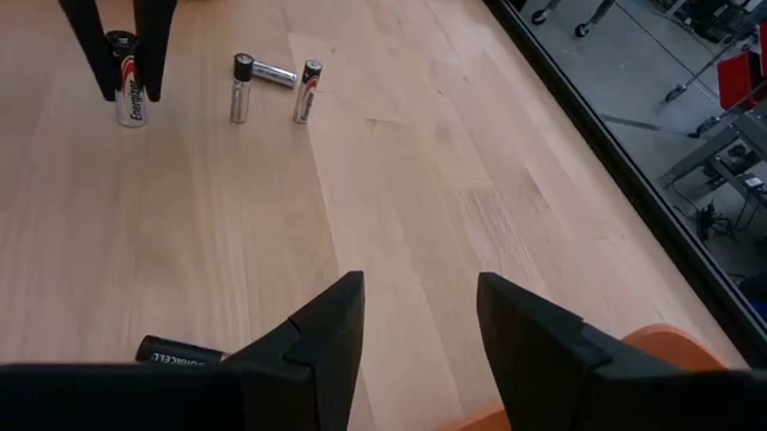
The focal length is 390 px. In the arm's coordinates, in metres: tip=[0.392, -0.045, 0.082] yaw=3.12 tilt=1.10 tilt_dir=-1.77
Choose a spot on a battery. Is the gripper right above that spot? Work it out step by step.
Battery: pixel (313, 70)
Spot straight below the gripper: (350, 376)
Offset right in the picture ≈ -0.045 m
Offset up in the picture ≈ 0.153 m
Picture right, in the arm's axes = (cos(yaw), sin(yaw)) = (cos(3.12), sin(3.12)) = (-1.000, 0.022)
Picture up, in the arm's axes = (-sin(yaw), cos(yaw)) = (-0.022, -1.000)
Move = offset right · picture right + offset up · picture up = -0.045 · (-1.000, 0.022) + 0.153 · (-0.022, -1.000) = (0.042, -0.154) m
Target = tip + move = (0.392, -0.045) + (0.042, -0.154) = (0.434, -0.199) m
Distance to move = √(0.042² + (-0.154)²) = 0.160 m
Lined up (within 0.02 m)? 0.160 ≥ 0.02, so no
